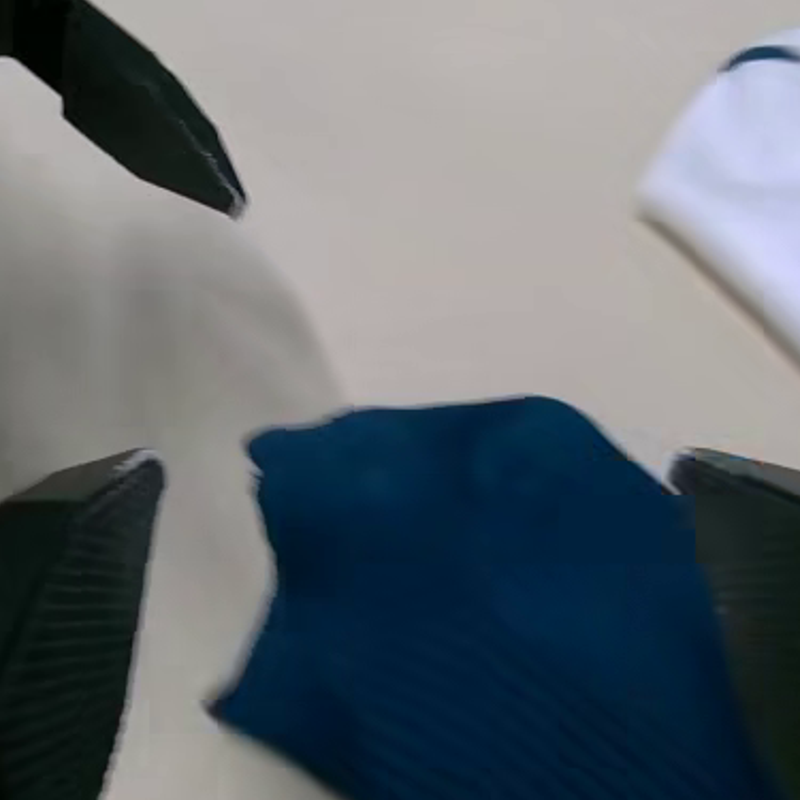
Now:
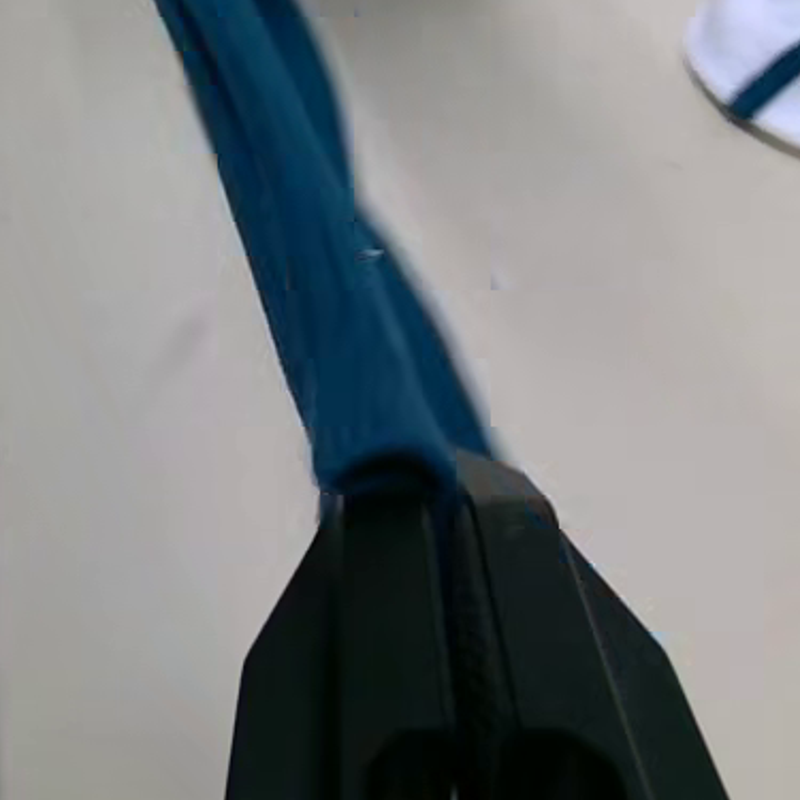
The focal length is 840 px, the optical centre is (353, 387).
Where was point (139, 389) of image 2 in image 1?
out of view
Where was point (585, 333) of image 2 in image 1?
out of view
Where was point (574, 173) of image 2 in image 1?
out of view
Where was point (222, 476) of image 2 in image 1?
out of view
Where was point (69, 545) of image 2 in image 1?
out of view
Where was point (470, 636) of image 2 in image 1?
on the gripper
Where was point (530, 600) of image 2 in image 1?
on the gripper
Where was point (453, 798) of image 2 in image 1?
on the gripper
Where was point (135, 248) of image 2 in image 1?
out of view
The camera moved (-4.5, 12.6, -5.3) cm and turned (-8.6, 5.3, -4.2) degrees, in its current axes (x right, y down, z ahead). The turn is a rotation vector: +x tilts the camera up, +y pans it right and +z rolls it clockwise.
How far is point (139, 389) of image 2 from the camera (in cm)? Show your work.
In image 1: out of view, so can't triangulate
Depth by eye ~ 16.3 cm
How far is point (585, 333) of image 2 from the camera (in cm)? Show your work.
In image 1: out of view, so can't triangulate
Depth by eye ~ 17.0 cm
